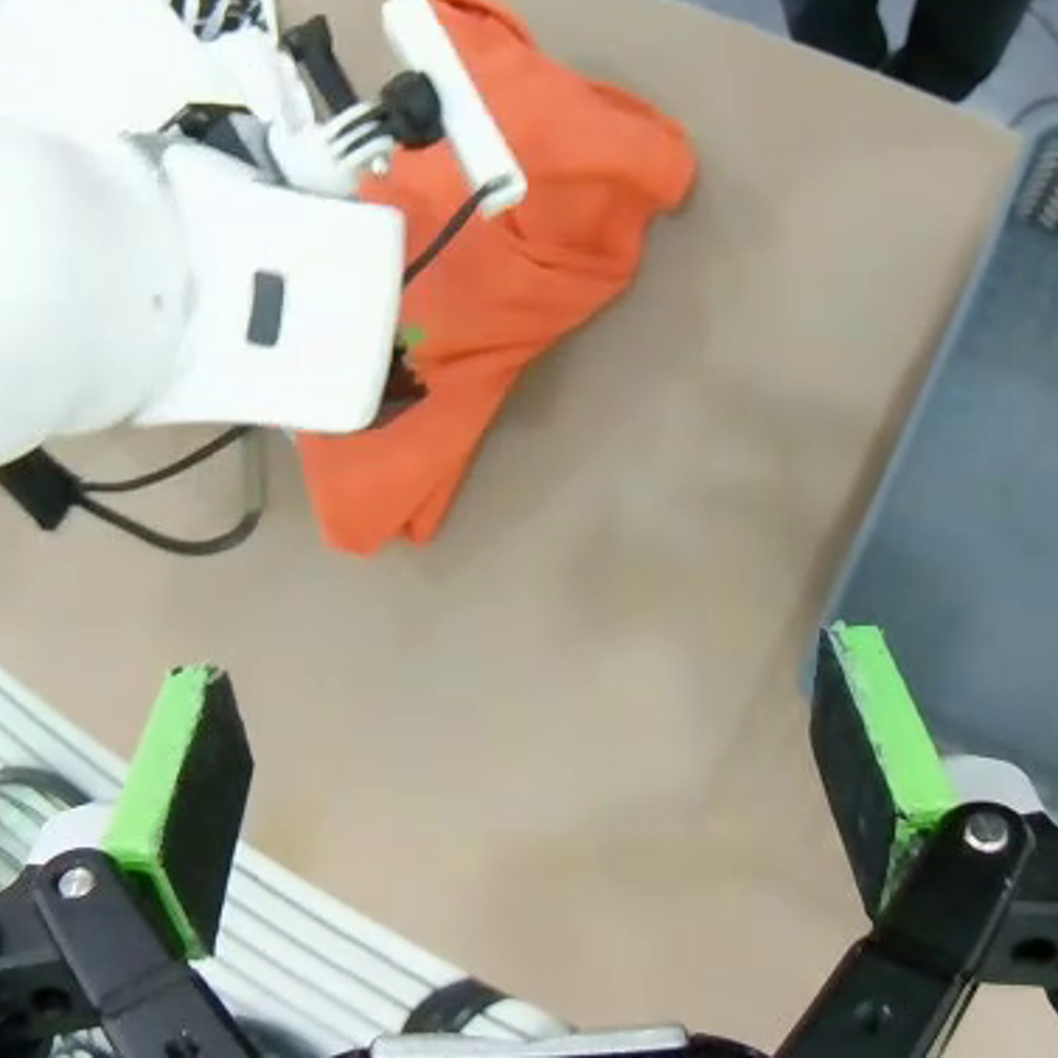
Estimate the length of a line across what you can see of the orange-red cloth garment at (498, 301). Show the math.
Physical size ≈ 27.1 cm
Endpoints: (429, 538), (566, 69)
Size in the image = √((566 - 429)² + (538 - 69)²) = 489 px
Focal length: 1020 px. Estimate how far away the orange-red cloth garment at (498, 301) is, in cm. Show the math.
Distance = focal length · physical size / size in the image = 1020 · 27.1 / 489 = 56.5 cm
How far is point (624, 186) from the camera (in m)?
0.540
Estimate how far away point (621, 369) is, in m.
0.583
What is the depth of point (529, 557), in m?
0.578
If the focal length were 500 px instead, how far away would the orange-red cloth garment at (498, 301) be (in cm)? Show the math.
Distance = focal length · physical size / size in the image = 500 · 27.1 / 489 = 27.7 cm
